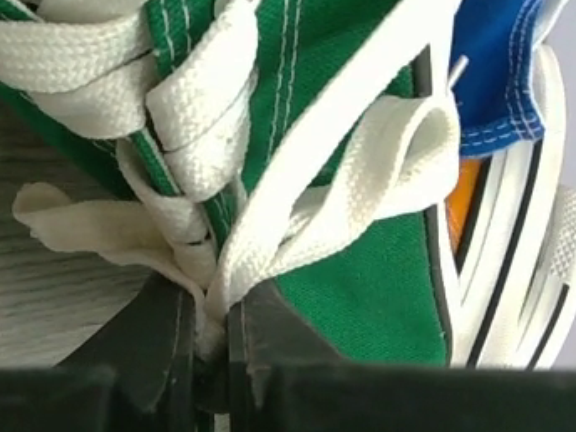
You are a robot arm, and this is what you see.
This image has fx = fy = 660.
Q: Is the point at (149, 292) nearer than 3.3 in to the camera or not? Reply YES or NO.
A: NO.
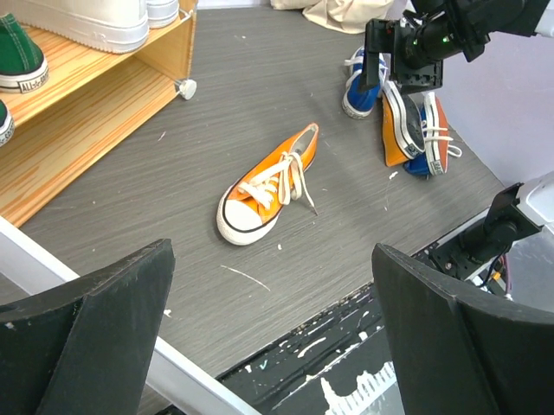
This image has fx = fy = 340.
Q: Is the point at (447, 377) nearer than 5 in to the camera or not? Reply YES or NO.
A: YES.
